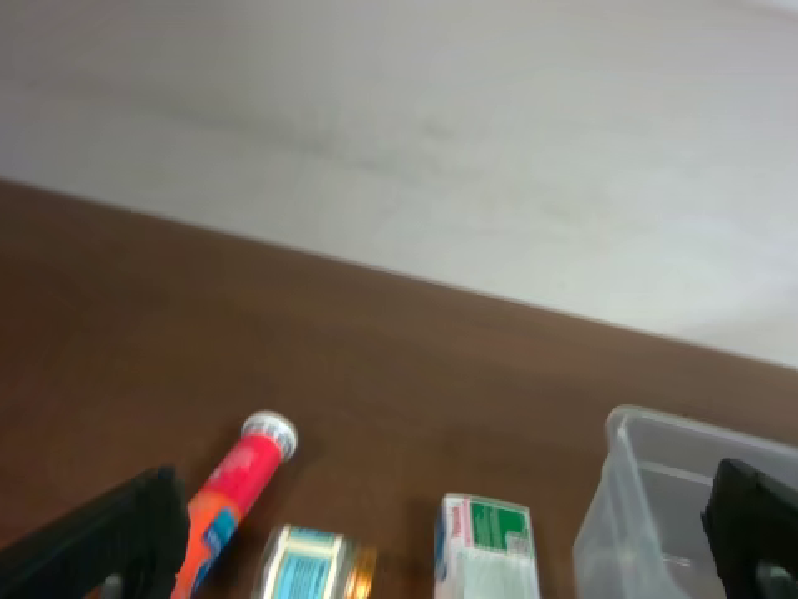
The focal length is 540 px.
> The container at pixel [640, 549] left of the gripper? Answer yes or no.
no
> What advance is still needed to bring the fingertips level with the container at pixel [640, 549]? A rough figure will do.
8 centimetres
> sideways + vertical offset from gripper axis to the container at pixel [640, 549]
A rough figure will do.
right by 8 centimetres, then down by 12 centimetres
